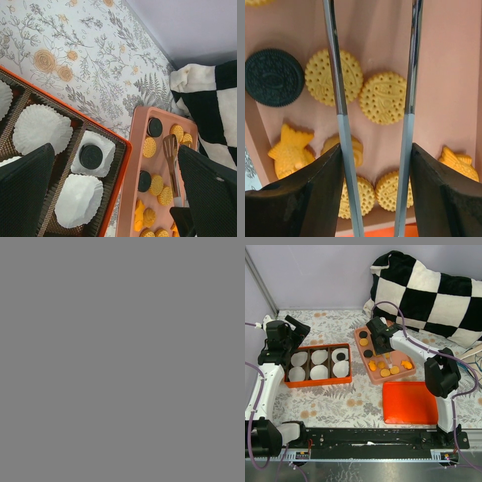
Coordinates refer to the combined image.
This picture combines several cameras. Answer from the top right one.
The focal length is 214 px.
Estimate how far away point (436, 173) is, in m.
0.090
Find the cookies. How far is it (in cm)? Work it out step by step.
Pixel: (382, 98)
Edges: (380, 124), (383, 71)
Size in the image = √((383 − 380)² + (124 − 71)²) = 53 px
Real size ≈ 4.7 cm
Distance from the camera = focal length × real size / size in the image = 214 × 4.7 / 53 = 19.0 cm
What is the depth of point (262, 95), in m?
0.168
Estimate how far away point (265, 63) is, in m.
0.162
